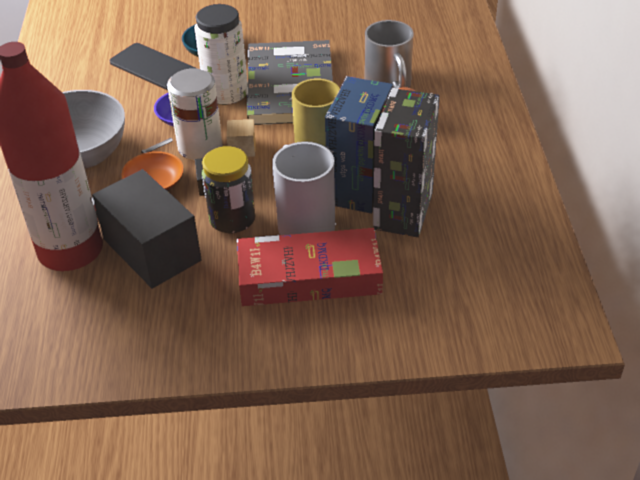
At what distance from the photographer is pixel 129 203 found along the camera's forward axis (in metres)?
1.223

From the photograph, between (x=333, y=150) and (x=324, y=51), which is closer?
(x=333, y=150)

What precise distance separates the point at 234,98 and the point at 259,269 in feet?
1.314

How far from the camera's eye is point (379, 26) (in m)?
1.501

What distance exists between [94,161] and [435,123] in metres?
0.486

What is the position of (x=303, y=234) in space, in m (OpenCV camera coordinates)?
(-0.021, -0.007, 1.234)

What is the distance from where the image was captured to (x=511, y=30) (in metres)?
1.769

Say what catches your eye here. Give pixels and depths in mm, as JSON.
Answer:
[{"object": "book", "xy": [281, 76], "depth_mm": 1521}, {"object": "mug", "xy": [389, 57], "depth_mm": 1460}]

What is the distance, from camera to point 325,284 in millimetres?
1186

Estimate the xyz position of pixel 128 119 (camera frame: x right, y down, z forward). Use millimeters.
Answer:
(-296, -186, 1484)

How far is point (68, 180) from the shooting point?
1.165m

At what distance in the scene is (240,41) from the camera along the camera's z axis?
56.76 inches

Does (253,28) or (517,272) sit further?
(253,28)

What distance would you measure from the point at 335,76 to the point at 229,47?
0.202 meters

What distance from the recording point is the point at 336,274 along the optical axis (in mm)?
1182

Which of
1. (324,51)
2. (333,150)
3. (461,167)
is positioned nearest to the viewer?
(333,150)

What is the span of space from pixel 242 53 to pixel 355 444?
1018 mm

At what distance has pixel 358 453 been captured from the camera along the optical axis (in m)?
2.118
